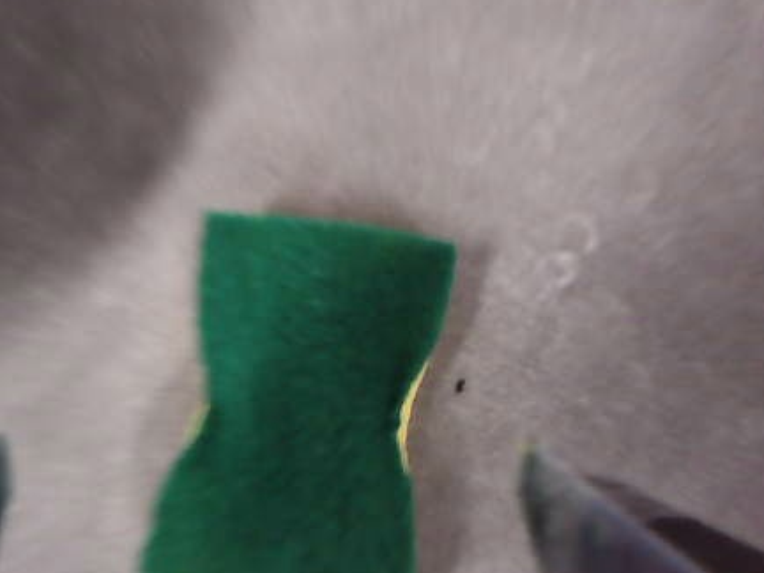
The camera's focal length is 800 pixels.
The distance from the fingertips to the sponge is 0.07 m.
